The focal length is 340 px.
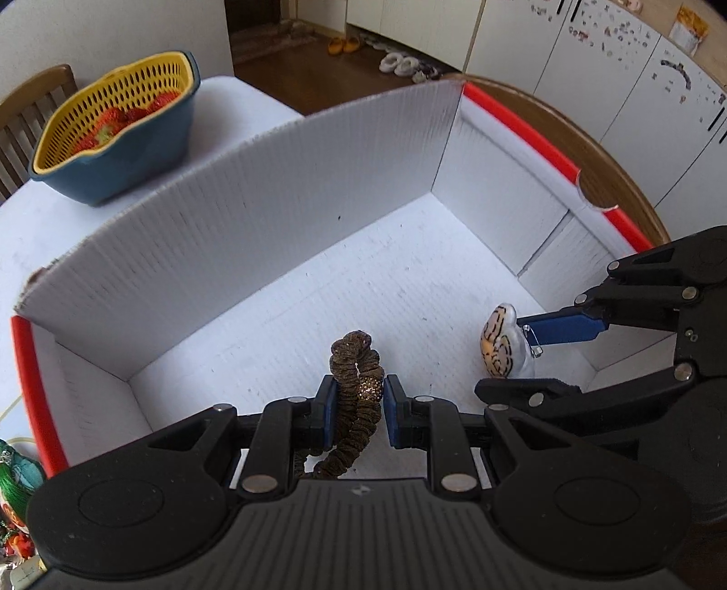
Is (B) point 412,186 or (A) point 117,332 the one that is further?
(B) point 412,186

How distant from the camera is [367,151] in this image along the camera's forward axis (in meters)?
0.187

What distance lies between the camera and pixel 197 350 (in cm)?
20.0

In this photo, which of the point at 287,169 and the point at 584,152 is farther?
the point at 584,152

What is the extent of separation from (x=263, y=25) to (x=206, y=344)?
10.011 ft

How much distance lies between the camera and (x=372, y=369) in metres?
0.152

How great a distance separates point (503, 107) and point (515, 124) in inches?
0.53

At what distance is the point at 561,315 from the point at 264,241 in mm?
168

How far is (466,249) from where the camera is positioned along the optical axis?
251mm

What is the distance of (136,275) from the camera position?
0.139 meters

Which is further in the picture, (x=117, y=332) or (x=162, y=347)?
(x=162, y=347)

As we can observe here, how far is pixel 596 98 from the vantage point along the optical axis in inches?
41.24

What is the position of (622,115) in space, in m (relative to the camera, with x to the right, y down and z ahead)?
(1.167, -0.831, 0.995)

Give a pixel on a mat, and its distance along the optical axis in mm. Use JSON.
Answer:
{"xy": [271, 38], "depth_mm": 1938}

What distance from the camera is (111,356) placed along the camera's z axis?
6.22 inches

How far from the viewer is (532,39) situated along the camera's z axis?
108.1 cm

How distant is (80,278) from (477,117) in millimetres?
239

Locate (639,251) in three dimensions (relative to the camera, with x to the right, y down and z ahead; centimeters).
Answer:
(15.5, -2.8, 14.0)
